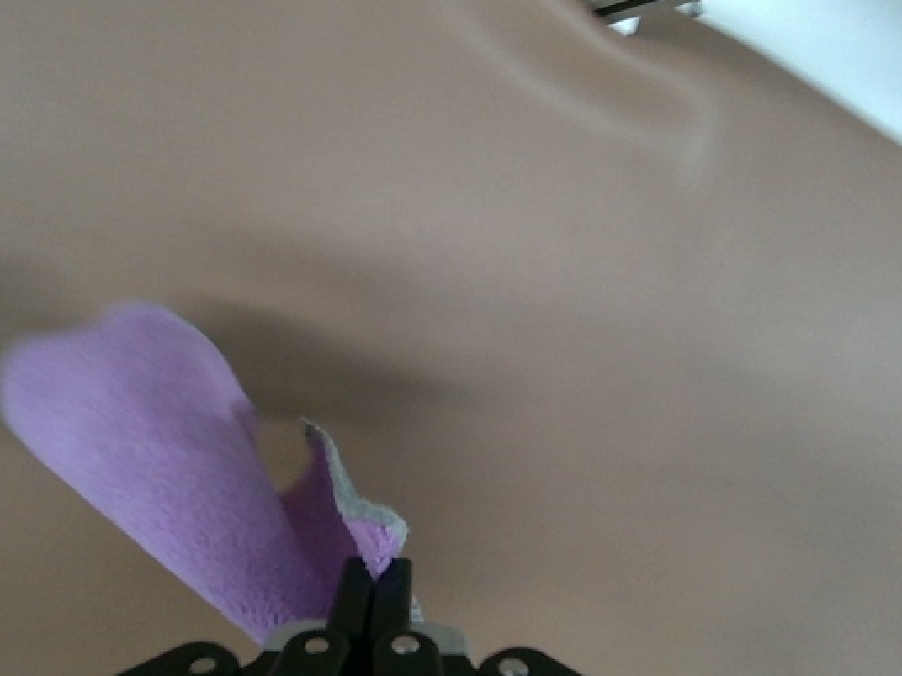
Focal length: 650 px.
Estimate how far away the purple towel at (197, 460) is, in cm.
18.8
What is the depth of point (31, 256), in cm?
41.6
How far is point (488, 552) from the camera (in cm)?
63.6
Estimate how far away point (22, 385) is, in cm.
22.0
